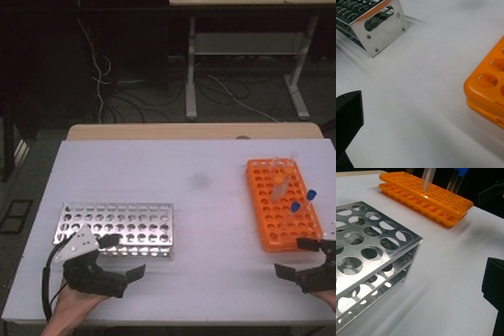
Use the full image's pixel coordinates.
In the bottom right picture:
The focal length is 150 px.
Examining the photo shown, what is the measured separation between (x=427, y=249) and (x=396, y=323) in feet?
0.507

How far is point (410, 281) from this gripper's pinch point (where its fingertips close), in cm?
11.0

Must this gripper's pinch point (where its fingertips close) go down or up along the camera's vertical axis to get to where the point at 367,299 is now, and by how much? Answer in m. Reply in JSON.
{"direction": "down", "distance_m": 0.044}

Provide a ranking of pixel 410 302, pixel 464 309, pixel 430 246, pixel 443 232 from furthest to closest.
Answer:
pixel 443 232
pixel 430 246
pixel 464 309
pixel 410 302

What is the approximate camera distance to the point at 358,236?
0.454 feet

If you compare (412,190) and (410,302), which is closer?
(410,302)

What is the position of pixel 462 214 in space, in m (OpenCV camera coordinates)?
(0.096, -0.085, 0.366)

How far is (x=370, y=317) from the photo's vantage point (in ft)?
0.518

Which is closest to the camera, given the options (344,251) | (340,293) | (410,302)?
(340,293)

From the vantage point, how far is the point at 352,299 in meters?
0.117

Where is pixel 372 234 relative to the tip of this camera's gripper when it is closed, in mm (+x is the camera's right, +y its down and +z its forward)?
(-40, -24, 36)

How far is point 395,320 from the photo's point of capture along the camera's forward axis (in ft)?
0.545

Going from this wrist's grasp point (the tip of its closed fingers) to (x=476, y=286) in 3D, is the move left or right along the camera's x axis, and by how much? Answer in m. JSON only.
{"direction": "right", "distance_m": 0.095}

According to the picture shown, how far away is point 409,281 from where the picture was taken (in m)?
0.216

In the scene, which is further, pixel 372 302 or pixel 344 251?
pixel 372 302

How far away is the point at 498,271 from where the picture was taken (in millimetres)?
85

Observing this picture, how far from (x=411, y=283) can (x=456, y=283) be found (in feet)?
0.236

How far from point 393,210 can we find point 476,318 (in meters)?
0.277

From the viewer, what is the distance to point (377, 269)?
117 mm

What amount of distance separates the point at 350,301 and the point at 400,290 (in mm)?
89

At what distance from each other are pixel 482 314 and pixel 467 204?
0.277 metres

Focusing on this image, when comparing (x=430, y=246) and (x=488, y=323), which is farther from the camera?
(x=430, y=246)

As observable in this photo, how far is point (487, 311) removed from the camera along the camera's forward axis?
225 mm

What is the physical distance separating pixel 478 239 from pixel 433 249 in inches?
5.69

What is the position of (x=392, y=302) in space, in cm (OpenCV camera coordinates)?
(-3.4, 6.1, 18.1)

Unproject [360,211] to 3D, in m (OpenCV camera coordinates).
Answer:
(-0.071, -0.048, 0.171)

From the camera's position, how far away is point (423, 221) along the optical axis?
1.205 feet
